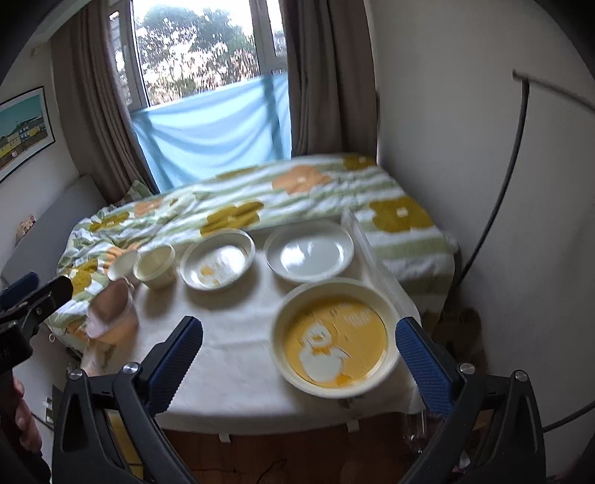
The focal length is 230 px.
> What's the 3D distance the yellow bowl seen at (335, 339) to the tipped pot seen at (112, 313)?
about 51.0 cm
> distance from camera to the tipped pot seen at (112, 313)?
about 40.4 cm
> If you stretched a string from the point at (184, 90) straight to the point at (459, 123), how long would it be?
about 156.7 cm
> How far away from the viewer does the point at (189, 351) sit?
about 9.6 cm
